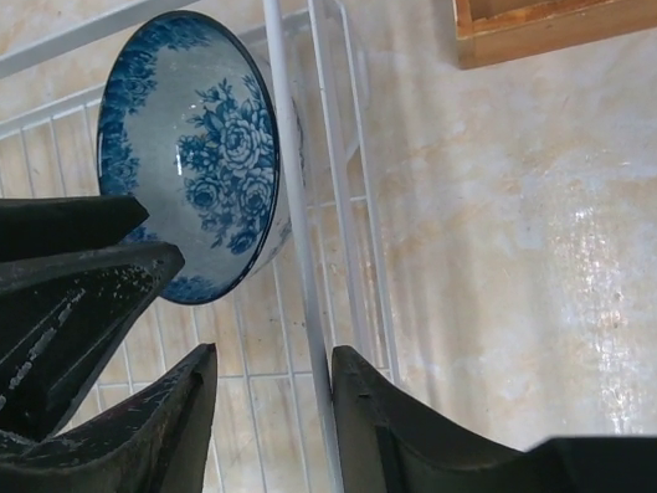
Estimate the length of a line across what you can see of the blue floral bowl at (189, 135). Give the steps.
True size ≈ 11.8 cm
Opposite edges: (168, 14), (208, 301)
Size in the image = √((208 - 168)² + (301 - 14)²) = 290 px
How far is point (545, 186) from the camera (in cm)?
24.3
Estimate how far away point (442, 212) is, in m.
0.262
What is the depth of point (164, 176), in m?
0.246
